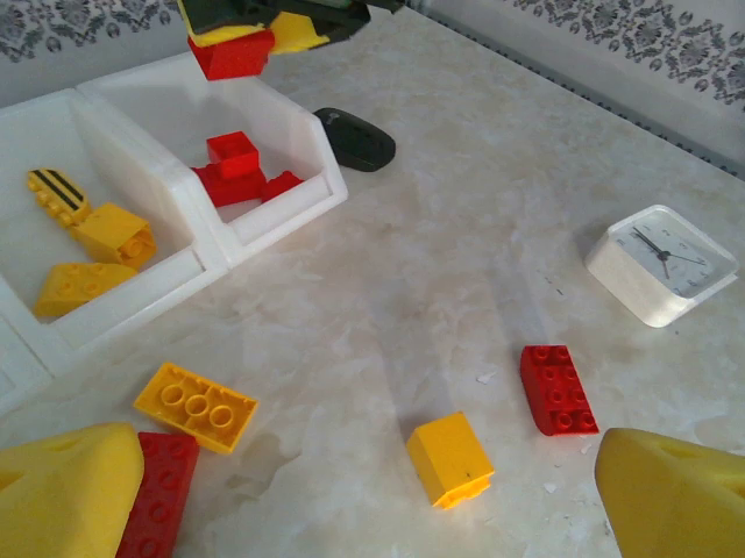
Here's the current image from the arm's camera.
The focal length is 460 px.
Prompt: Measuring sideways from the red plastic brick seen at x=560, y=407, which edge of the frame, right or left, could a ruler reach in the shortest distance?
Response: Right.

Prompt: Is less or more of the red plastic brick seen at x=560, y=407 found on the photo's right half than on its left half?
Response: More.

